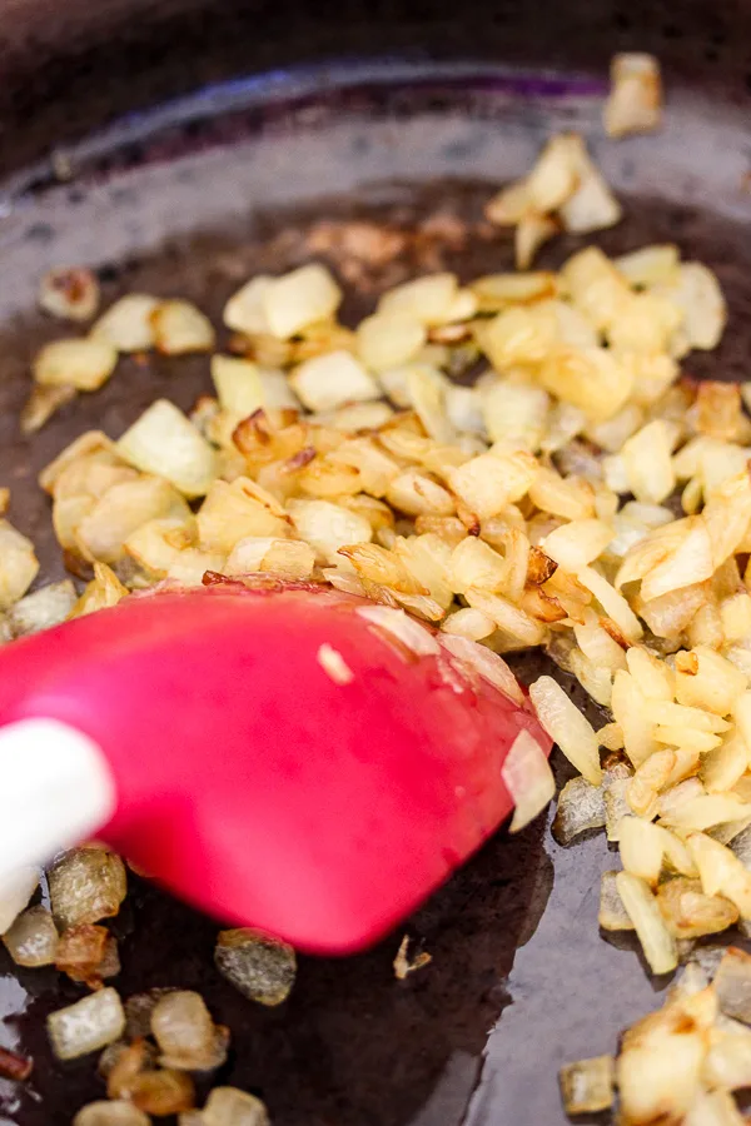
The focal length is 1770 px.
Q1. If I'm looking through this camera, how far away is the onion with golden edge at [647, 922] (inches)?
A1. Approximately 7.9 in.

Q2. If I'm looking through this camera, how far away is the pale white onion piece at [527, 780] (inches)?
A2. Approximately 8.0 in.

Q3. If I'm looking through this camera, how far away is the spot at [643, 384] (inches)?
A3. Approximately 9.6 in.

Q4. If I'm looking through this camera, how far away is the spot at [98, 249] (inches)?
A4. Approximately 10.5 in.

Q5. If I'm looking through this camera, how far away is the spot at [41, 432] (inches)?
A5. Approximately 9.8 in.

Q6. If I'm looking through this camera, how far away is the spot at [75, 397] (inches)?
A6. Approximately 9.9 in.

